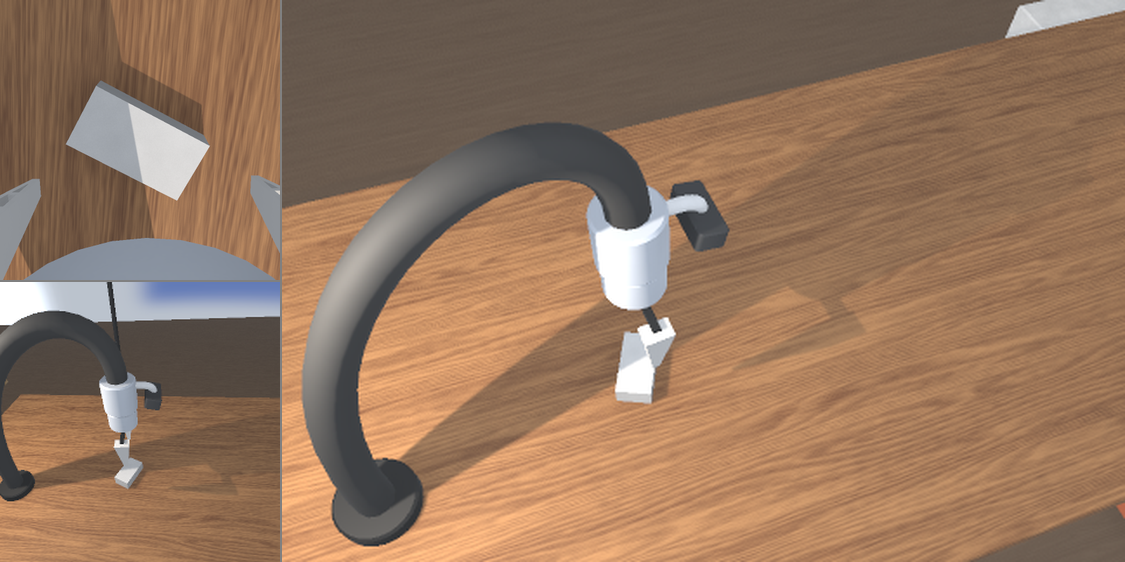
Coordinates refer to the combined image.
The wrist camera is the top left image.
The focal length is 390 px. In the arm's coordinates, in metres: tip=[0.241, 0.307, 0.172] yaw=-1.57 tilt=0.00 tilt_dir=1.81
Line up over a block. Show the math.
Block: at (138, 140)
Where the gripper would land: (145, 136)
Error right in the picture ≈ -0.004 m
Error up in the picture ≈ -0.003 m
Picture right, in the arm's axes = (cos(yaw), sin(yaw)) = (cos(-1.57), sin(-1.57)) = (0.001, -1.000)
Picture up, in the arm's axes = (-sin(yaw), cos(yaw)) = (1.000, 0.001)
Move = error right × picture right + error up × picture up = -0.004 × (0.001, -1.000) + (-0.003) × (1.000, 0.001) = (-0.003, 0.004) m
Target = tip + move = (0.241, 0.307) + (-0.003, 0.004) = (0.238, 0.311) m
Length of the move = √((-0.003)² + 0.004²) = 0.005 m
Lined up before moving (within 0.02 m)? 0.005 < 0.02, so yes
